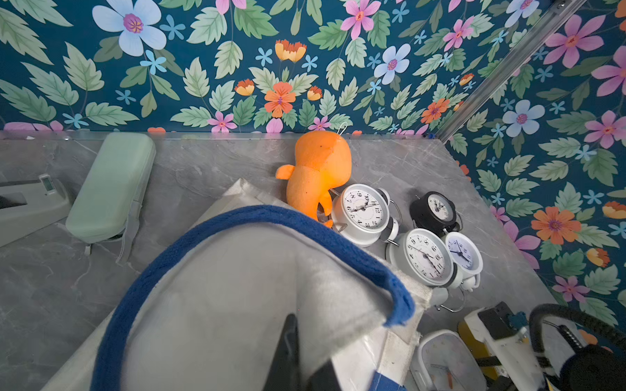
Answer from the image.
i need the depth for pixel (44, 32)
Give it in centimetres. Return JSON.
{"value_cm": 30.9}
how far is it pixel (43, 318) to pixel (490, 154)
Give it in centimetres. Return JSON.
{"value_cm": 96.2}
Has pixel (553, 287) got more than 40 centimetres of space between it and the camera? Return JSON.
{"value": true}
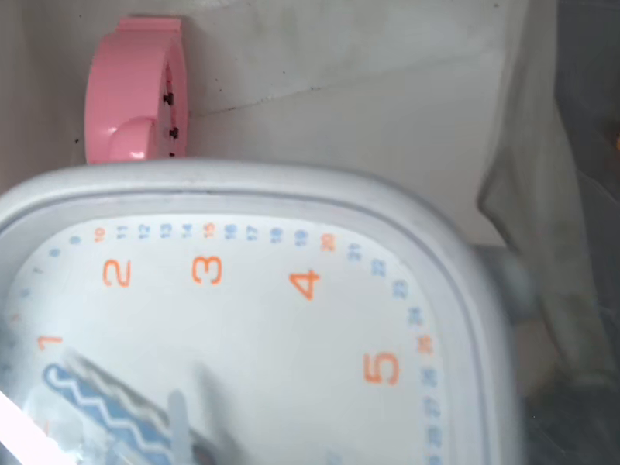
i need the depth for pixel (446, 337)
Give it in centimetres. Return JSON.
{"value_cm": 8.1}
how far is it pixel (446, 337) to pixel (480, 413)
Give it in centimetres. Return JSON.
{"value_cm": 1.0}
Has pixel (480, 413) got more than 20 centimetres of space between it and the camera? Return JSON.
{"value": false}
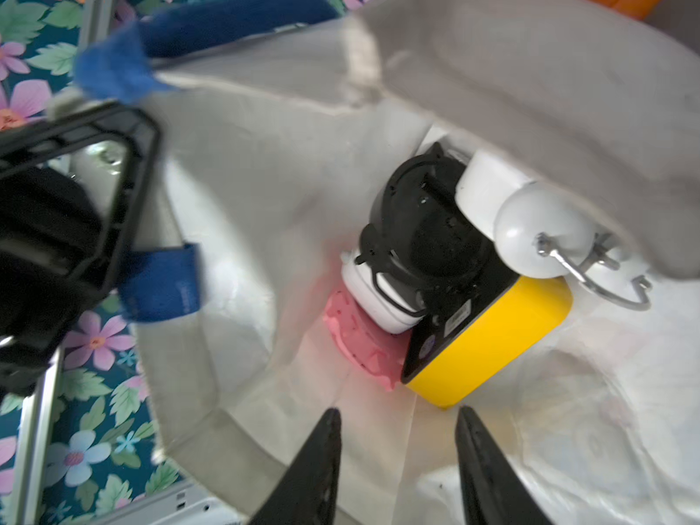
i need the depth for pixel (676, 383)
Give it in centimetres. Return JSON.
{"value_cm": 13.1}
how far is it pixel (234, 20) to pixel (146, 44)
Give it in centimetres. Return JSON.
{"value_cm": 2.4}
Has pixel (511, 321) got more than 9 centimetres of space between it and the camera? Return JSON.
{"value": true}
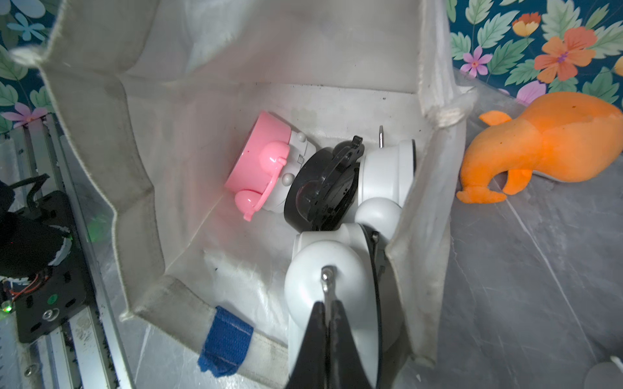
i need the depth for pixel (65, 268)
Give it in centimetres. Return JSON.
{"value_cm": 29.3}
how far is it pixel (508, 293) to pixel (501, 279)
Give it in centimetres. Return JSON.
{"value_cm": 1.5}
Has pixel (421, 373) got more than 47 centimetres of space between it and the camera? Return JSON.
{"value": false}
